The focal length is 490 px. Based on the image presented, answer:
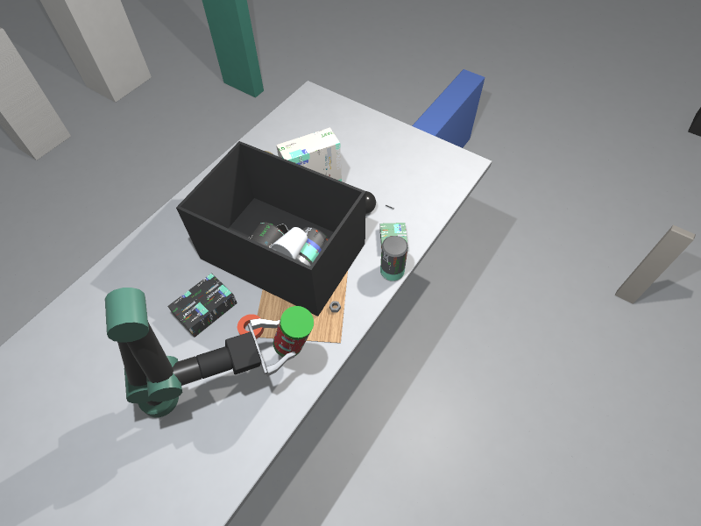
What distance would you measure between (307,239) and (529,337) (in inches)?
54.21

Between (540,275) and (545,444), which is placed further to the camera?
(540,275)

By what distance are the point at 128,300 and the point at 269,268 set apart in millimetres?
405

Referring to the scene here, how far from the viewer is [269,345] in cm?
122.8

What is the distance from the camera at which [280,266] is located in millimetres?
1147

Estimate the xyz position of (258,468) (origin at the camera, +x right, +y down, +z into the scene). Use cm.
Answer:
(-19.8, 44.4, 106.9)

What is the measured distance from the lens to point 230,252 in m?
1.229

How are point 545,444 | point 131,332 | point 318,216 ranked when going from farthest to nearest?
point 545,444
point 318,216
point 131,332

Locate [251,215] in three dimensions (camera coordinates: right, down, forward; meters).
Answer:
(-0.292, -0.140, 1.452)

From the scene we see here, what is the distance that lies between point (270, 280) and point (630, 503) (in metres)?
1.623

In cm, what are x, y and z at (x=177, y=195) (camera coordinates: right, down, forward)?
(-52.8, -20.7, 150.8)

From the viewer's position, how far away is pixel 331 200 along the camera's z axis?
1298 mm

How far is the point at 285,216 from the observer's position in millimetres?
1447

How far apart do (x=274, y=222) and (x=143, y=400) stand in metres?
0.605

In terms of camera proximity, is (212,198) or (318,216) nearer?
(212,198)

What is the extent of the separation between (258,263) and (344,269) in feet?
0.781

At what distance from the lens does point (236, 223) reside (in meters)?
1.435

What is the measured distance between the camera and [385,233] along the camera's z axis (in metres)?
1.381

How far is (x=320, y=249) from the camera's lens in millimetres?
1296

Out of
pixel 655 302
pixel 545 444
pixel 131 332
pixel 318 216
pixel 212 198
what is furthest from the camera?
pixel 655 302

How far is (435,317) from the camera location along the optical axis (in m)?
2.279

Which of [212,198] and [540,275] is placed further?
[540,275]

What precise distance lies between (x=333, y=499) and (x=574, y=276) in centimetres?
150.8
